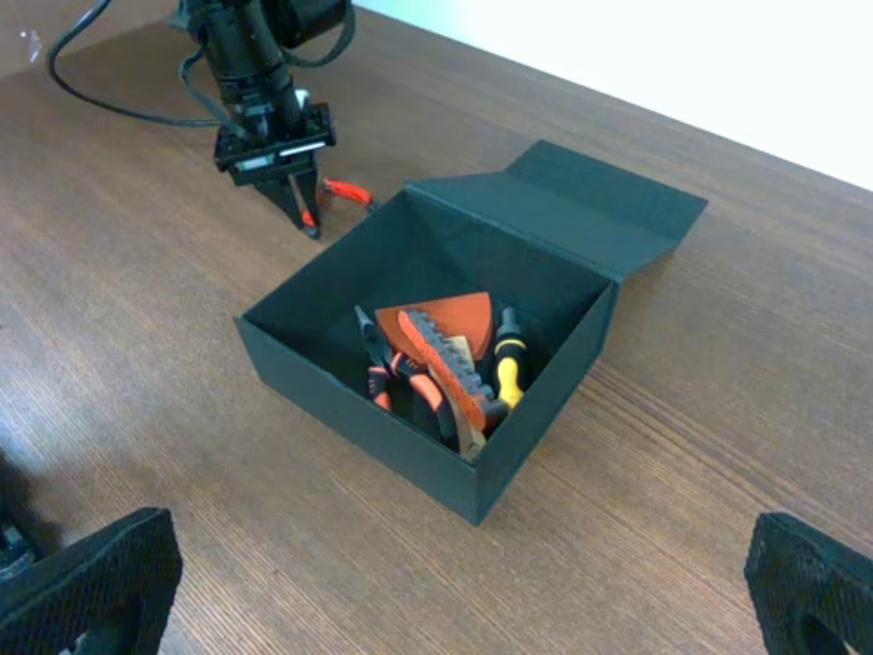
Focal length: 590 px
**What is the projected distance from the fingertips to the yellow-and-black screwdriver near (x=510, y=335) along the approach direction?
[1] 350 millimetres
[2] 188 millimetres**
[1] 350 millimetres

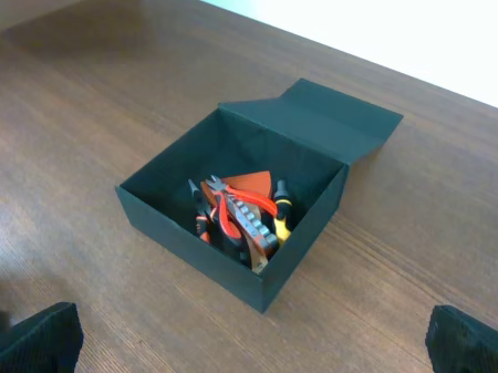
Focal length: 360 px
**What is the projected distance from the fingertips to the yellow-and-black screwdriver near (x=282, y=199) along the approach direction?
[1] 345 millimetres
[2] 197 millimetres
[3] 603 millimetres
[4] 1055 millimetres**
[1] 345 millimetres

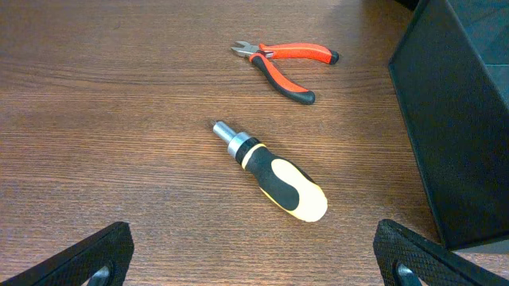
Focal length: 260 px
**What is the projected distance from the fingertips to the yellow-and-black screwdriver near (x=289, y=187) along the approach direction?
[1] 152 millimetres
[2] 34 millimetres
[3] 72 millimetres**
[3] 72 millimetres

